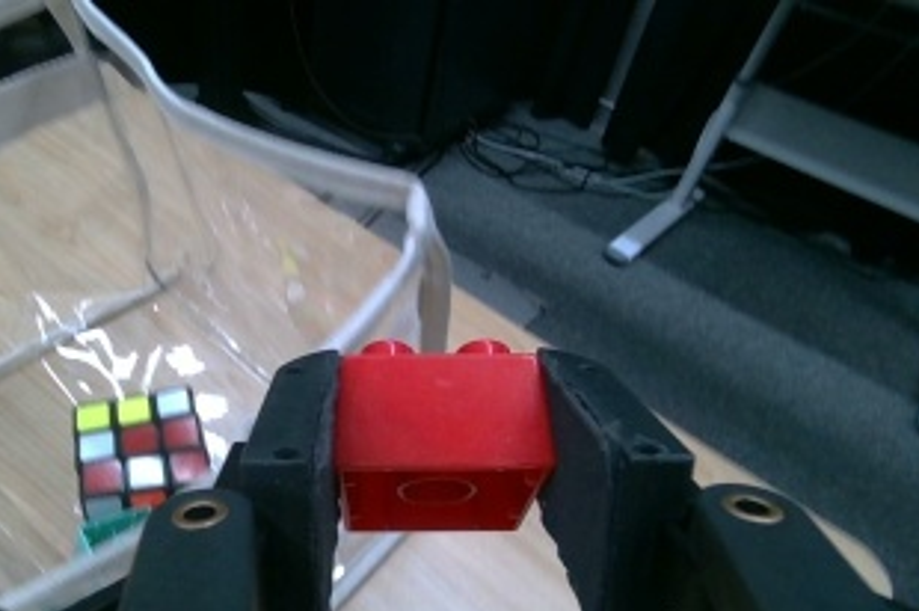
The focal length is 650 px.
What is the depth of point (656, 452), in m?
0.07
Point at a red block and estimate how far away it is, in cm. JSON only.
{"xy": [443, 455], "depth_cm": 9.2}
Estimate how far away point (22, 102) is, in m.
0.30
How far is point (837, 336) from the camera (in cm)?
155.6
